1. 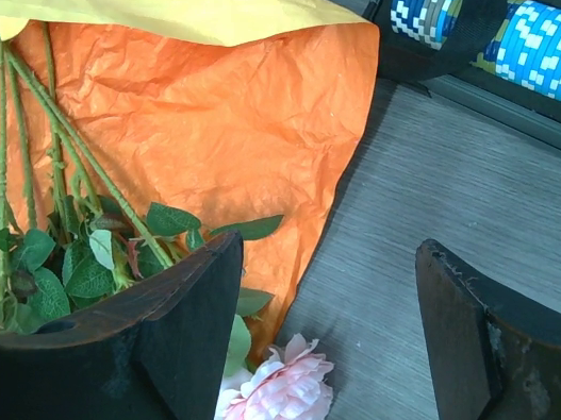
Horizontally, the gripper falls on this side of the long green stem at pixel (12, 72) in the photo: right
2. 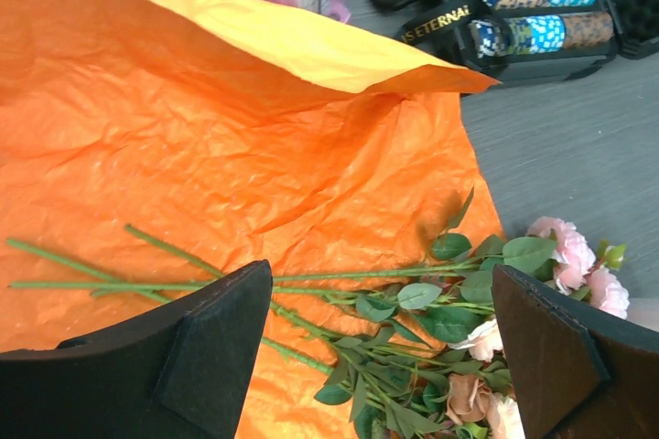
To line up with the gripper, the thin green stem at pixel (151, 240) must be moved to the right in this image.
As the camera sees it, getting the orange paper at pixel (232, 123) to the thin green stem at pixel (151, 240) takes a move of 54 mm to the left, 105 mm down and 36 mm back.
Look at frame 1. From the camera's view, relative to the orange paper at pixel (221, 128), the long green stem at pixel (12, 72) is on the left.
